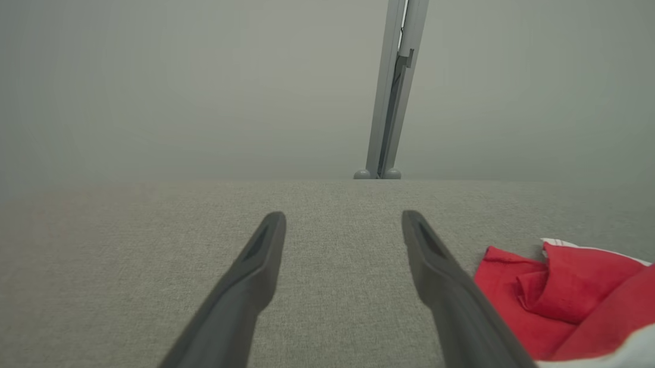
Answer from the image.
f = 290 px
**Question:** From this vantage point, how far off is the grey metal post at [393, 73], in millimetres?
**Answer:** 606

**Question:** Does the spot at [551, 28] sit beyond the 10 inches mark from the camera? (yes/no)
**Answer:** yes

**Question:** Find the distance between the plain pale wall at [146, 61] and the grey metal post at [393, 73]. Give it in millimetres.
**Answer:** 474

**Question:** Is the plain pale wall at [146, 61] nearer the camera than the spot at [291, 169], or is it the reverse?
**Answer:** plain pale wall at [146, 61]

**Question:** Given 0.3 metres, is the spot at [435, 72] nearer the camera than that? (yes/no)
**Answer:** no

